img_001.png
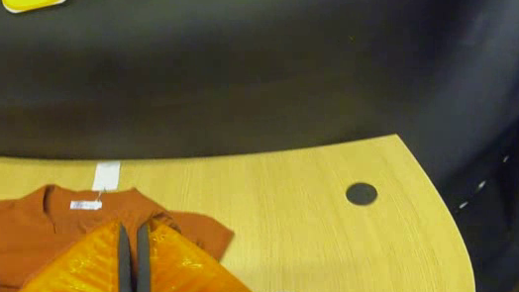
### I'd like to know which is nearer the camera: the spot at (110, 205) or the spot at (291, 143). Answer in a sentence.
Depth-wise, of the spot at (110, 205) and the spot at (291, 143), the nearer is the spot at (110, 205).

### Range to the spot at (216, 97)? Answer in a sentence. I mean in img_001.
The z-distance from the camera to the spot at (216, 97) is 0.469 meters.

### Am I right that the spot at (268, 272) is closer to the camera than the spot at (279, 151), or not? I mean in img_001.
Yes

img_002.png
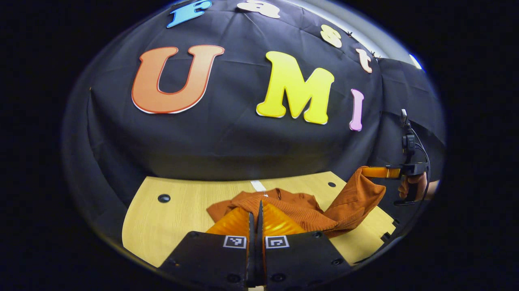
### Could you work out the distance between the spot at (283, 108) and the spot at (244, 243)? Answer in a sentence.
The estimated distance from the spot at (244, 243) to the spot at (283, 108) is 0.478 meters.

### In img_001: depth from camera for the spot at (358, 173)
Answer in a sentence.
The picture puts the spot at (358, 173) at a depth of 0.546 meters.

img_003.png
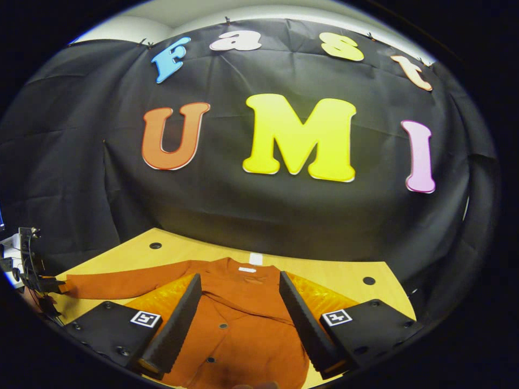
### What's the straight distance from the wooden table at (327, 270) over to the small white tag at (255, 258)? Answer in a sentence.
A string stretched from the wooden table at (327, 270) to the small white tag at (255, 258) would measure 0.270 meters.

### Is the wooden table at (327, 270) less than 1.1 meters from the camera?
Yes

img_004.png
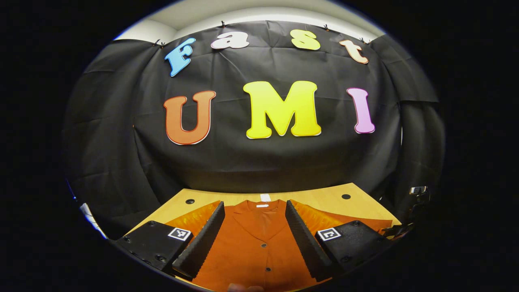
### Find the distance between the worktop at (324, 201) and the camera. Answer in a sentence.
The worktop at (324, 201) lies at roughly 0.510 meters from the camera.

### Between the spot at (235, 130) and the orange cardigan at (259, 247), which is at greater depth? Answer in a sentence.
Of the spot at (235, 130) and the orange cardigan at (259, 247), the one farther from the camera is the spot at (235, 130).

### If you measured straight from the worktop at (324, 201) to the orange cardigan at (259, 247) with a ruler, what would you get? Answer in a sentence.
The straight-line distance between the worktop at (324, 201) and the orange cardigan at (259, 247) is 0.391 meters.

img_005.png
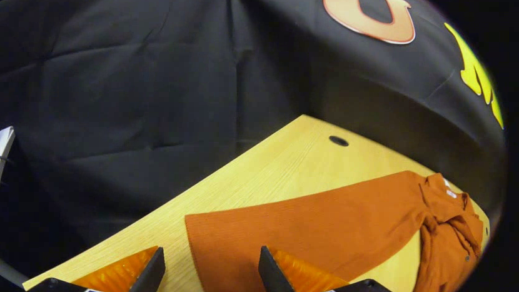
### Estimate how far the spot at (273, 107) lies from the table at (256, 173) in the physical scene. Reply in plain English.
Straight-line distance, the table at (256, 173) to the spot at (273, 107): 0.375 meters.

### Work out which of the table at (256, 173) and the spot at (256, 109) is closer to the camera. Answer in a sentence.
Between the table at (256, 173) and the spot at (256, 109), the one closer to the camera is the table at (256, 173).

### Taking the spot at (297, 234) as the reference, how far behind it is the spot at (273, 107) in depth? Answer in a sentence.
From the viewpoint, the spot at (273, 107) is farther than the spot at (297, 234) by approximately 0.419 meters.

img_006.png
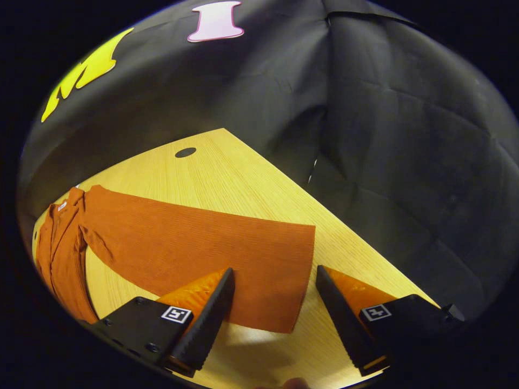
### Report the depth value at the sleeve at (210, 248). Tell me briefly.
The sleeve at (210, 248) sits 0.164 meters from the camera.

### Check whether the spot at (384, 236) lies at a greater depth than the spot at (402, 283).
Yes

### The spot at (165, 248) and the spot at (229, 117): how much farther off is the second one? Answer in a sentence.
How much farther the spot at (229, 117) is than the spot at (165, 248) from the camera: 0.332 meters.

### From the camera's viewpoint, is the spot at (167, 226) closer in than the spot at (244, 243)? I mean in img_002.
No

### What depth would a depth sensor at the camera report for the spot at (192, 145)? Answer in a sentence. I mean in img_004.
The range from the camera to the spot at (192, 145) is 0.587 meters.

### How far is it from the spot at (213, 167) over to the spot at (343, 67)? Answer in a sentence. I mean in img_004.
A straight line from the spot at (213, 167) to the spot at (343, 67) would be 0.938 meters long.

